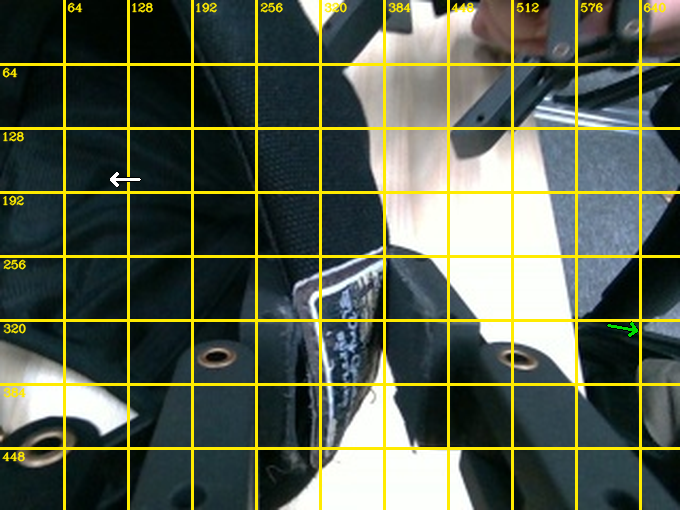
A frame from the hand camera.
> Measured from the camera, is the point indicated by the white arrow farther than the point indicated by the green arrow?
no
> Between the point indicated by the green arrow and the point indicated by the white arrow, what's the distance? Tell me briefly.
Roughly 44 cm.
